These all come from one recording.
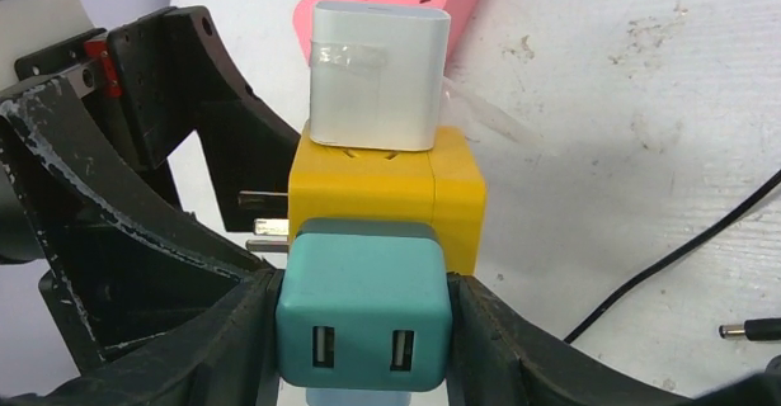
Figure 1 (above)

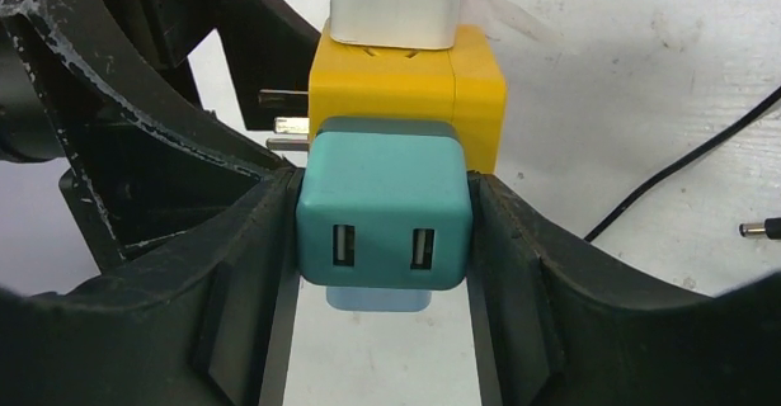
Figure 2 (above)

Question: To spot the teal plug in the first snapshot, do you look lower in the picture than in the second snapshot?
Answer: yes

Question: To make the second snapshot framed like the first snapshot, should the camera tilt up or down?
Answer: up

